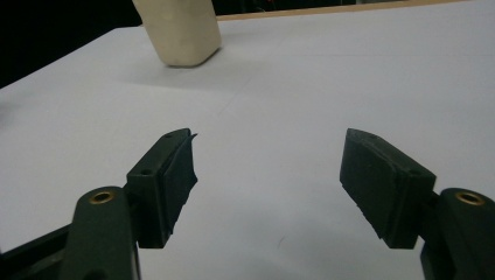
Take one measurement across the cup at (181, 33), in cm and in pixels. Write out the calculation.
Actual size ≈ 10.0 cm
Opposite edges: (147, 33), (220, 33)
Apparent size = 220 - 147 = 73 px
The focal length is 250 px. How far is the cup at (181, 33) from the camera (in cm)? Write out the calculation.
Depth = focal length * actual size / apparent size = 250 * 10.0 / 73 = 34.2 cm
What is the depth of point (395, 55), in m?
0.272
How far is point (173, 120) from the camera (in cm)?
27.1
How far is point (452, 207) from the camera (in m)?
0.061
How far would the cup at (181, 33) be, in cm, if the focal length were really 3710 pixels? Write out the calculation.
Depth = focal length * actual size / apparent size = 3710 * 10.0 / 73 = 508.2 cm
